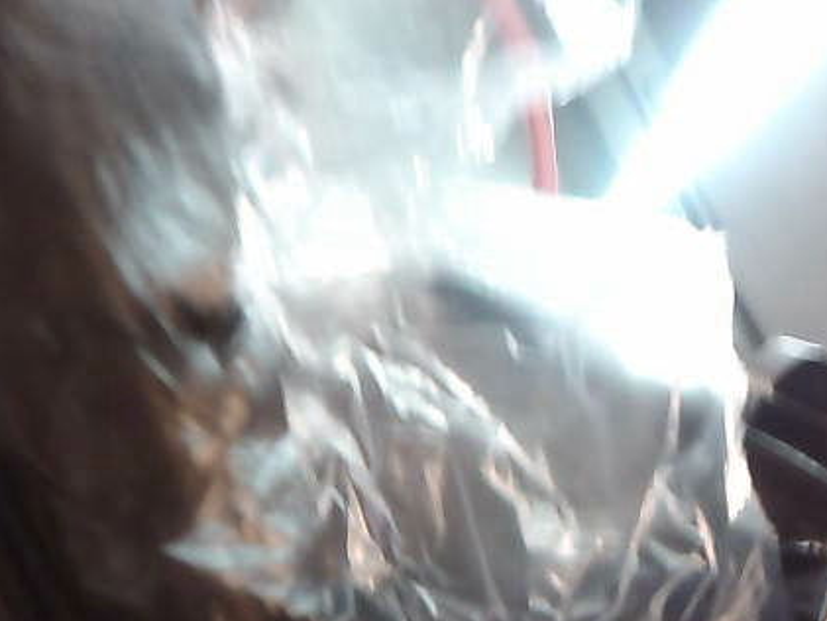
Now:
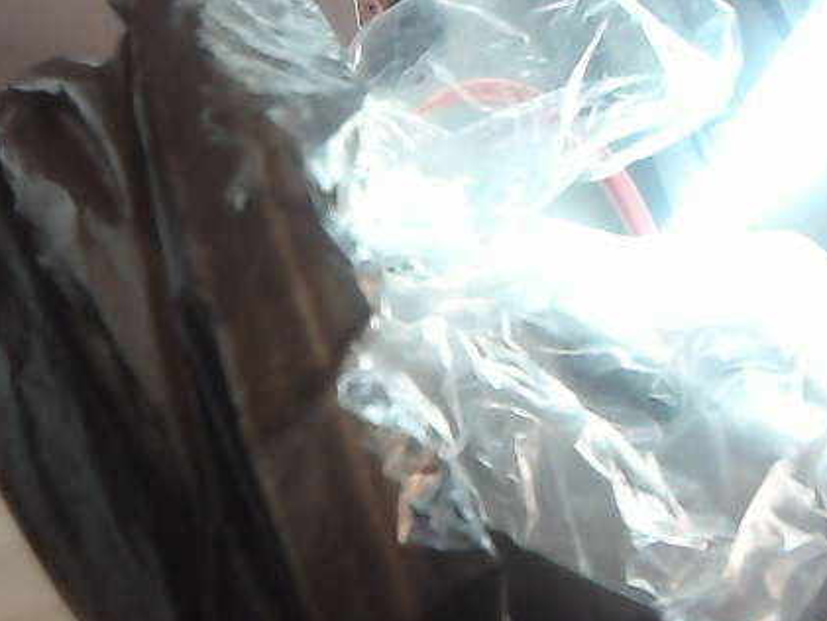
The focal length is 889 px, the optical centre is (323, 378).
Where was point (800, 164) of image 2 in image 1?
[737, 119]
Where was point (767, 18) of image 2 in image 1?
out of view
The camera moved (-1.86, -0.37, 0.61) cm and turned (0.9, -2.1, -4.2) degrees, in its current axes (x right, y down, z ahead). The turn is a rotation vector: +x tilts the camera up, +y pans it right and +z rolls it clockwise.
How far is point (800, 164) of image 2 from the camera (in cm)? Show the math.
Match in image 1: (737, 119)
Lens distortion: small
Corrected for the turn = (737, 119) rotated by (-0.9, 2.1, 4.2) degrees = (793, 162)
Shift in x = 793 - 800 = -7 px, too small to triangulate
Depth by eye ≈ 336.9 cm
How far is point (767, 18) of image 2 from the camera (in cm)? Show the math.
Match in image 1: out of view, so can't triangulate
Depth by eye ≈ 426.4 cm
